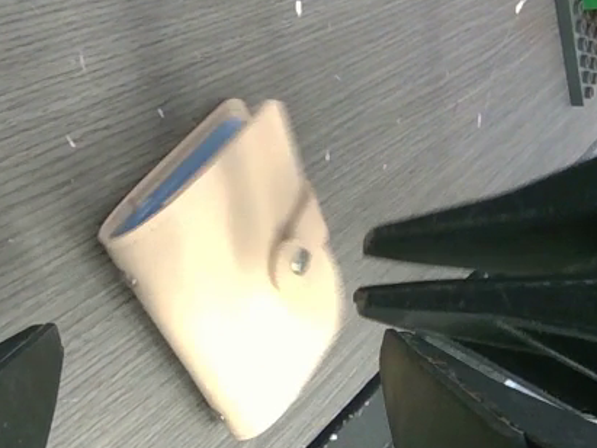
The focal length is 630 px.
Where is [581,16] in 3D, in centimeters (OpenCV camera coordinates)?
(20.4, -15.0, 49.0)

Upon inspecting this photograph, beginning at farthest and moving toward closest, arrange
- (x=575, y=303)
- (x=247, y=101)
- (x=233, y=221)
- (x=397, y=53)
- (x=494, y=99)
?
1. (x=494, y=99)
2. (x=397, y=53)
3. (x=247, y=101)
4. (x=233, y=221)
5. (x=575, y=303)

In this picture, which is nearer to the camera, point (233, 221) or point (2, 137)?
point (2, 137)

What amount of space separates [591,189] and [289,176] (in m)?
0.10

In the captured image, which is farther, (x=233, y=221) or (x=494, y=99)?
(x=494, y=99)

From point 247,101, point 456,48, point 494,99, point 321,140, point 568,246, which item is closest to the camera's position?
point 568,246

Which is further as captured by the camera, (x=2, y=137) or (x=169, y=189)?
(x=169, y=189)

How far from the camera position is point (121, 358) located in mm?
198

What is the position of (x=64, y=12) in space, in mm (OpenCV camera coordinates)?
(-64, -58, 169)

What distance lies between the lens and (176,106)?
0.673ft

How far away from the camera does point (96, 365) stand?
0.19m

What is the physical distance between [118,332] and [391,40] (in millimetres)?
191

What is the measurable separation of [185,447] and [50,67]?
14.2 cm

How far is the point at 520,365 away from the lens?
0.619 feet

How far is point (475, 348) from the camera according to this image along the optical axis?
7.38 inches

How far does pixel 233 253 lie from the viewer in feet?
0.67

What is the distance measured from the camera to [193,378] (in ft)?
0.71

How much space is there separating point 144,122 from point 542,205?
11.6 cm

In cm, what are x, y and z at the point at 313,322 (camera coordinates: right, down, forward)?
(0.5, 3.8, 24.2)

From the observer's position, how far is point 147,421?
0.21 metres

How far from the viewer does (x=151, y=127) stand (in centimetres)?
19.8

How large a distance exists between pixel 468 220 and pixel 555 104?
0.38m

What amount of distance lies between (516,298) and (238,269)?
0.287 feet
